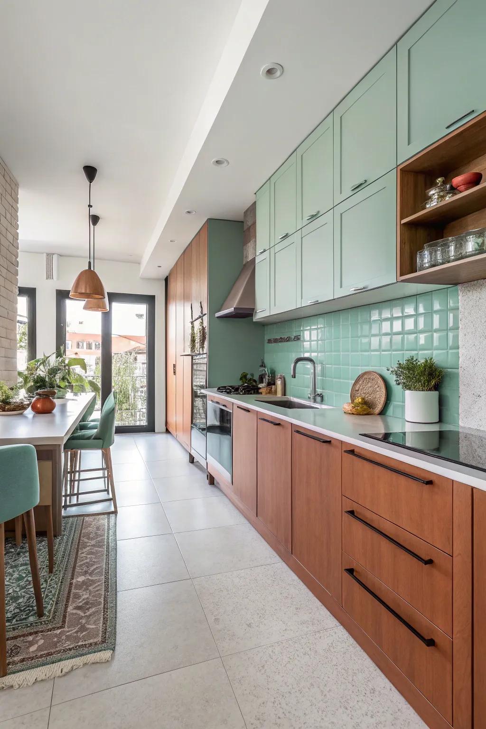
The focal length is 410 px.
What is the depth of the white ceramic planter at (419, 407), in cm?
190.5
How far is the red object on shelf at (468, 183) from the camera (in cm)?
153.3
